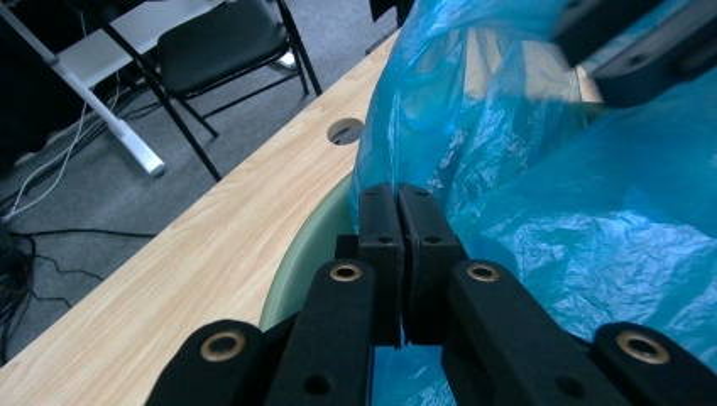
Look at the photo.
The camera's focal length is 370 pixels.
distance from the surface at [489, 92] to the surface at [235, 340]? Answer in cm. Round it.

14

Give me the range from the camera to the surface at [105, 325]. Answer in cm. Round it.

39

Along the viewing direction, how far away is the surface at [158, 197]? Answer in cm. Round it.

138

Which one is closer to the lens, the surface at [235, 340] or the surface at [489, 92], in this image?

surface at [235, 340]

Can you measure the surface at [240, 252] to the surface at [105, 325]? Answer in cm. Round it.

16

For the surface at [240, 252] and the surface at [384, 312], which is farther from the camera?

surface at [240, 252]

